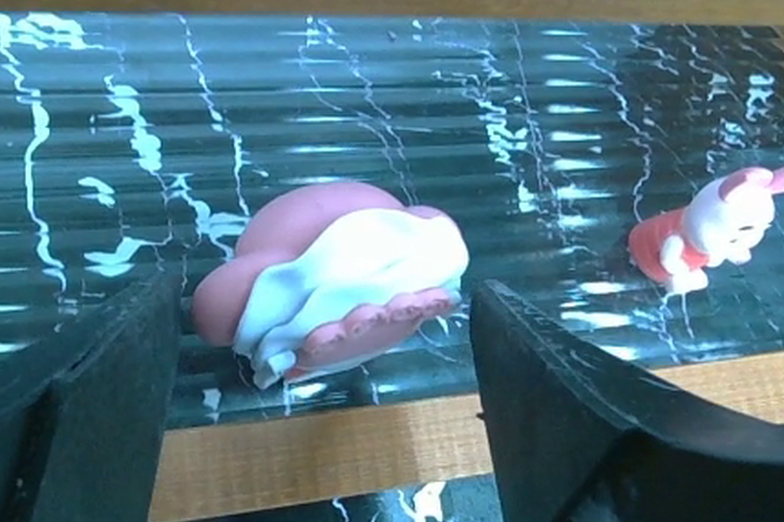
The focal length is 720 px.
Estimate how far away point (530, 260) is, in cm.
22.6
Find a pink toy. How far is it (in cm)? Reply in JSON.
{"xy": [340, 269], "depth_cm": 12.9}
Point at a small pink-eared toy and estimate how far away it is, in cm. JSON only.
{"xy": [726, 219], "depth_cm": 17.7}
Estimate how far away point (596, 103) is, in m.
0.256
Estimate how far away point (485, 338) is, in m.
0.139
